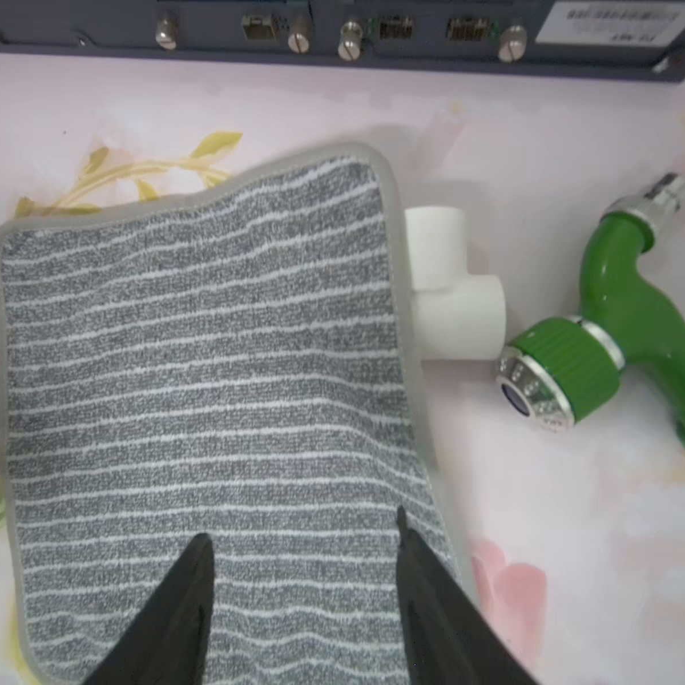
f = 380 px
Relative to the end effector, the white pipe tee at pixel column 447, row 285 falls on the right.
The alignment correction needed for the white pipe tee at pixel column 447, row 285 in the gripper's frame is 6 cm to the right and 4 cm up.
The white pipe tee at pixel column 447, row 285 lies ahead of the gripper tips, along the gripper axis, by 8 cm.
